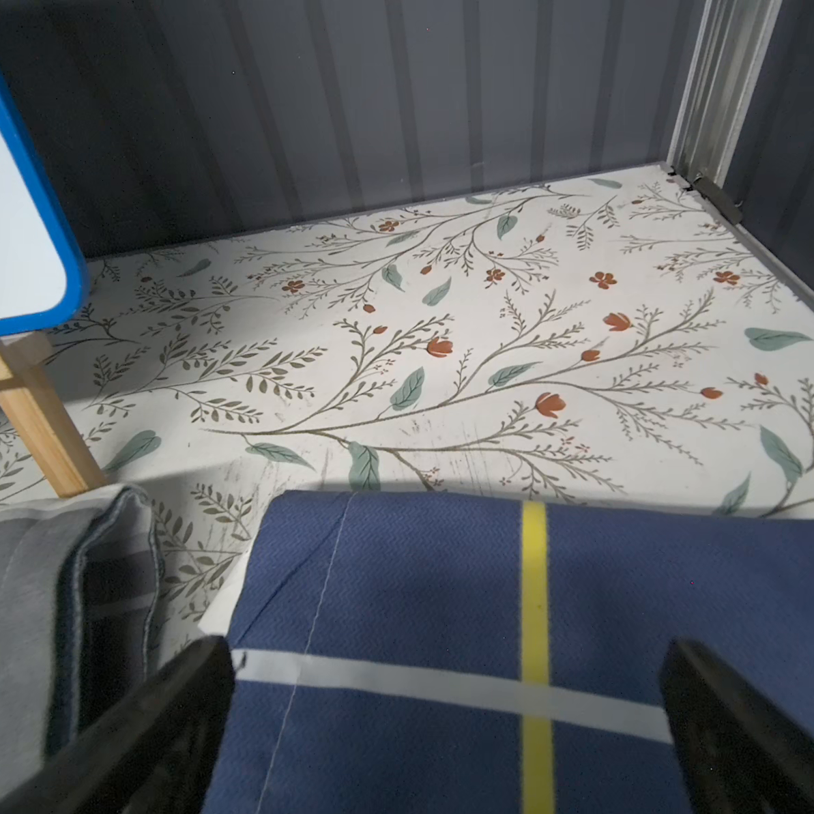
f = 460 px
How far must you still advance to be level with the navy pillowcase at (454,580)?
0.067 m
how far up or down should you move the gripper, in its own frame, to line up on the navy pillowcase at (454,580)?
0.048 m down
